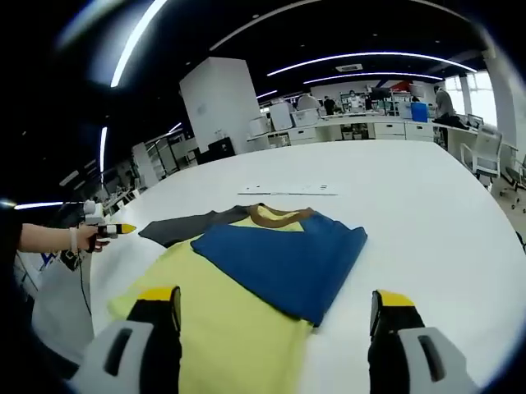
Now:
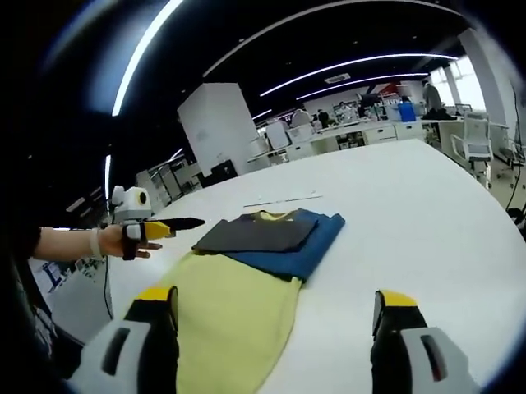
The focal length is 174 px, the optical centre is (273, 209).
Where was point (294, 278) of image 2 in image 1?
[304, 321]
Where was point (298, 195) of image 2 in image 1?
[305, 189]
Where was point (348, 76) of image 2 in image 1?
[361, 67]
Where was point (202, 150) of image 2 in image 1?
[201, 125]
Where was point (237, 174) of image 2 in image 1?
[234, 153]
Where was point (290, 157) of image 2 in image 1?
[292, 140]
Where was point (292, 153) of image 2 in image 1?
[295, 136]
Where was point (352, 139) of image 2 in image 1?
[357, 130]
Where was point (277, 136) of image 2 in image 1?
[280, 117]
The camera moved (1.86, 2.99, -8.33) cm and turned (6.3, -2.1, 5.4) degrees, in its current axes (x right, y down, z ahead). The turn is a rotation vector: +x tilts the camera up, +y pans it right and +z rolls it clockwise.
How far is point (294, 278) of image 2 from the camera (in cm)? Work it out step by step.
In image 1: (304, 321)
Lens distortion: too large to triangulate
Depth by eye ≈ 21.3 cm
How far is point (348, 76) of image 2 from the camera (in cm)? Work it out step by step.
In image 1: (361, 67)
Lens distortion: too large to triangulate
Depth by eye ≈ 405.8 cm
